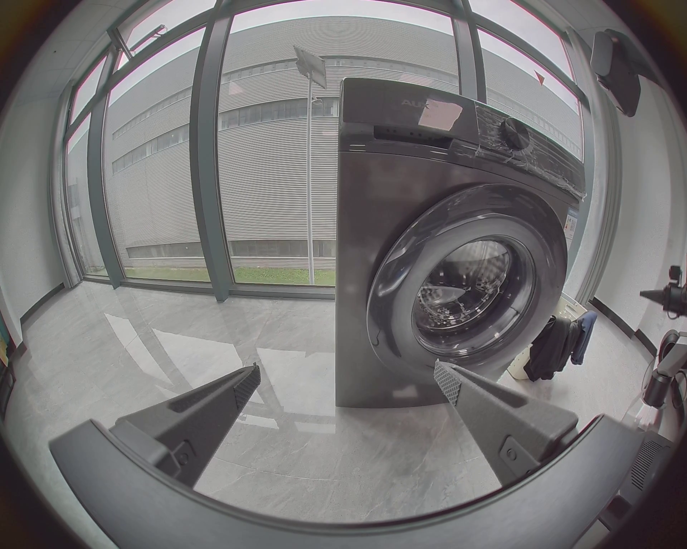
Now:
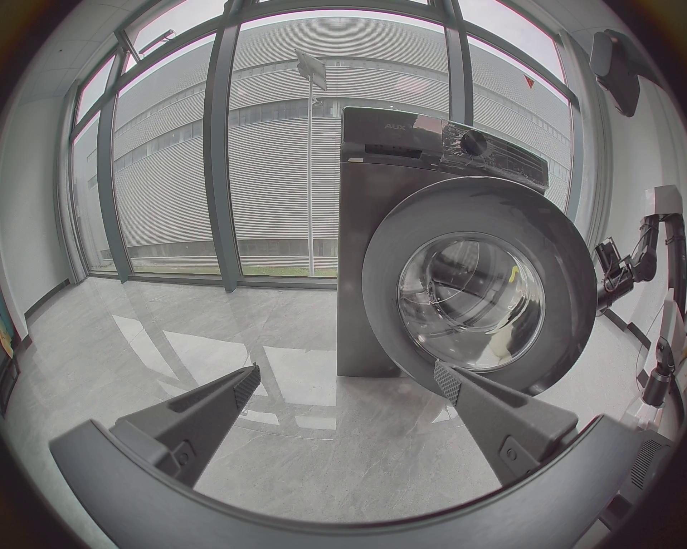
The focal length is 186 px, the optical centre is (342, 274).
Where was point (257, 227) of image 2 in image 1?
[250, 232]
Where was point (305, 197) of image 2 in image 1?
[304, 198]
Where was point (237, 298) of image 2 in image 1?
[228, 309]
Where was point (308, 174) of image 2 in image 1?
[308, 175]
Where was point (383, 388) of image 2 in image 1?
[388, 419]
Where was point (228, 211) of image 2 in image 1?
[218, 214]
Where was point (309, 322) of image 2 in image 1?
[306, 339]
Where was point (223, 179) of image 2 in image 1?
[212, 180]
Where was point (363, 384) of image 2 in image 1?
[365, 414]
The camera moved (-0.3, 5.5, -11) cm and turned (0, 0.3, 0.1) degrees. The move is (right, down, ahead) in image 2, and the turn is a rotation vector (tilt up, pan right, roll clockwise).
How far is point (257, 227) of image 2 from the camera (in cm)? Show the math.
In image 1: (250, 232)
Lens distortion: too large to triangulate
Depth ≈ 116.0 cm
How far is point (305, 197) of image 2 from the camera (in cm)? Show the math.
In image 1: (304, 198)
Lens distortion: small
With the camera's turn undone = (304, 198) rotated by (0, -0.3, -0.1) degrees = (303, 198)
Shift in x = 303 - 305 = -2 px, too small to triangulate
Depth ≈ 107.7 cm
